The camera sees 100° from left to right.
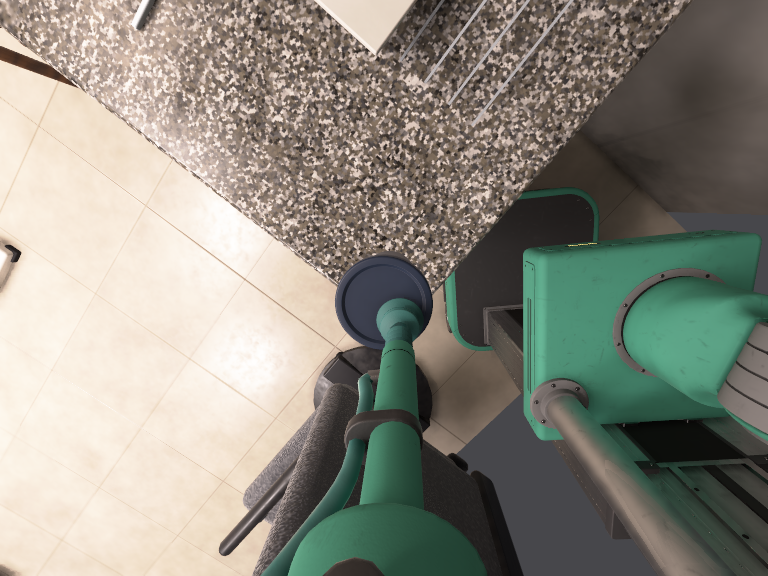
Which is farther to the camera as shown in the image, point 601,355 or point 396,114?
point 601,355

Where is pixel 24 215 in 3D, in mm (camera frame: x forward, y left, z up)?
(1401, 1552, 313)

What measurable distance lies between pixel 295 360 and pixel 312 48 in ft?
4.328

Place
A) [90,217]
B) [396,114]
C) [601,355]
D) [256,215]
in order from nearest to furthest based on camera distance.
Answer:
[396,114], [256,215], [601,355], [90,217]

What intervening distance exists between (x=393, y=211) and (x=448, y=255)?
9.8 cm

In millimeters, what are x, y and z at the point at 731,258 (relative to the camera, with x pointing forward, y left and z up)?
(457, -489, 42)

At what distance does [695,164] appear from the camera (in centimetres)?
95.2

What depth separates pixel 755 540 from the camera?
1.160 ft

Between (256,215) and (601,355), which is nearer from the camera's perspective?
(256,215)

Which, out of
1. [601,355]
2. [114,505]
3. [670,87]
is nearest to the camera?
[601,355]

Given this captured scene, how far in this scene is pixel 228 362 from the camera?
153.1 cm

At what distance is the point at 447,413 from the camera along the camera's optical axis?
1.542 meters

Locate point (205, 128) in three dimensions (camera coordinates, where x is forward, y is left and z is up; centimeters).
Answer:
(43.0, 23.7, 21.1)

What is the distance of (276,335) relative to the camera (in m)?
1.484

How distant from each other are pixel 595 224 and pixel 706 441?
2.428 ft

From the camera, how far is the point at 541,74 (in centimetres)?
39.6

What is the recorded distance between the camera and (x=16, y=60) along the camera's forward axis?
93.1cm

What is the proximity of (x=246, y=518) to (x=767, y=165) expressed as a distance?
1.569 m

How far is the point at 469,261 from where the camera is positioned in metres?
1.096

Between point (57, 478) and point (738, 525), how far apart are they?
8.826ft

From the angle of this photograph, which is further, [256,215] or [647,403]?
[647,403]

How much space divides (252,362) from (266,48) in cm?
137.9

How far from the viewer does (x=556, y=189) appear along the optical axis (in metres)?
1.029
